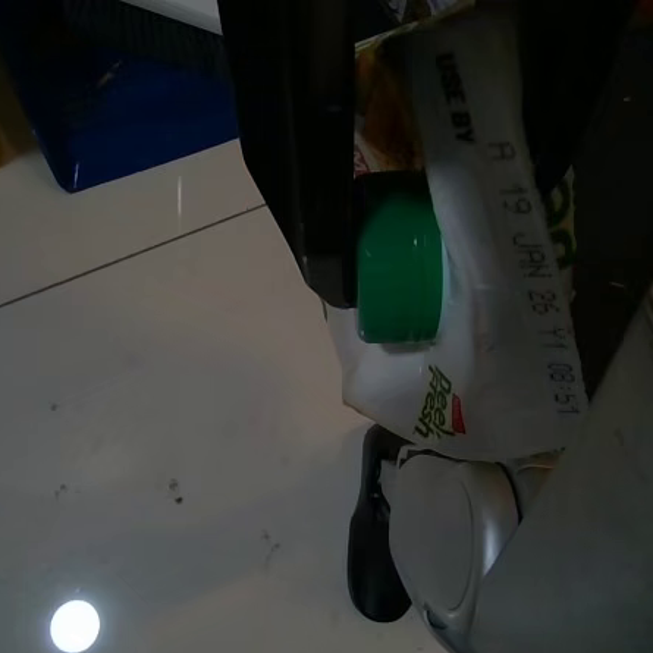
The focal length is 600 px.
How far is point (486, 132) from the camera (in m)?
0.069
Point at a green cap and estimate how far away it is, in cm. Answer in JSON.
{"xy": [402, 257], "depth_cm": 8.2}
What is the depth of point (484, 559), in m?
0.224
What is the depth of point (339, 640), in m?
0.551
